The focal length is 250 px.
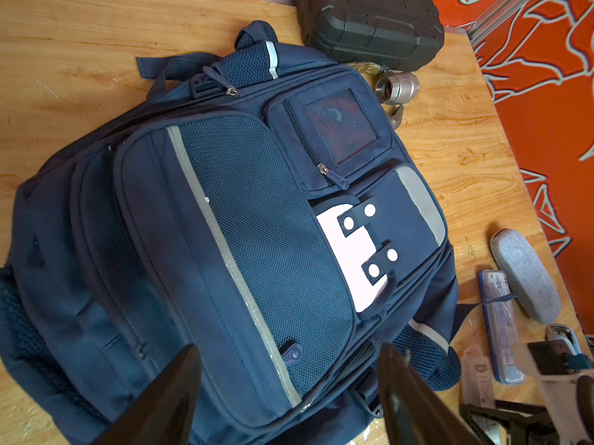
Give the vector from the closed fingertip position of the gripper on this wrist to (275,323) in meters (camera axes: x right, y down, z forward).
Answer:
(-0.013, 0.030, 0.113)

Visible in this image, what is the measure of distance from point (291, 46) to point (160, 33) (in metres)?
0.165

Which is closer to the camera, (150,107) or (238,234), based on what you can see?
(238,234)

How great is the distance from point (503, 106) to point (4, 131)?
2.960 feet

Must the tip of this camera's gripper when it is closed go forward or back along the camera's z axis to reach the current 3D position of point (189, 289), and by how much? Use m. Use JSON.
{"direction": "forward", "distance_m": 0.081}

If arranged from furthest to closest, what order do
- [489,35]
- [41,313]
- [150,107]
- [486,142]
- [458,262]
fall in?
1. [489,35]
2. [486,142]
3. [458,262]
4. [150,107]
5. [41,313]

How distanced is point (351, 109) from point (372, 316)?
0.245 meters

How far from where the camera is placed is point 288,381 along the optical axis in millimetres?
198

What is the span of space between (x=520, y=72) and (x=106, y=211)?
836mm

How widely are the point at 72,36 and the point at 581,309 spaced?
1.003 m

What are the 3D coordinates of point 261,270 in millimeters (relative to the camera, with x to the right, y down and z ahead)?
(-30, 37, 210)

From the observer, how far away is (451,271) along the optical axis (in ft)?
1.122

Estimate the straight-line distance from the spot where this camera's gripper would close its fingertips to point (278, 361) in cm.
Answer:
11.8

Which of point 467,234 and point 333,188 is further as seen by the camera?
point 467,234

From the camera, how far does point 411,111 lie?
17.98 inches

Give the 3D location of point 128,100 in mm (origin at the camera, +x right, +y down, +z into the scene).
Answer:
(-190, -129, 270)

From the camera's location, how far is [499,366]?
40.0cm

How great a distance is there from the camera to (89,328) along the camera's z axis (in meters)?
0.158

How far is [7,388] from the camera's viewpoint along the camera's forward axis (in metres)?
0.195

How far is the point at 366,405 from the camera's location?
0.814 ft

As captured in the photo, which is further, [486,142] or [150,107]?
[486,142]

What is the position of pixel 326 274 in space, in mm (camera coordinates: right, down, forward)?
(29, 47, 248)

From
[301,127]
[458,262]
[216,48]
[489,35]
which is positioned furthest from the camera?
[489,35]

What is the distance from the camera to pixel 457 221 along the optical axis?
445mm

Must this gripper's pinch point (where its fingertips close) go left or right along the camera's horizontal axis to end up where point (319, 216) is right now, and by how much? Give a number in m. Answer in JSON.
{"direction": "right", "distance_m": 0.029}

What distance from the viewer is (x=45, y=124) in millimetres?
236

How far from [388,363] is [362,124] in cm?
31.4
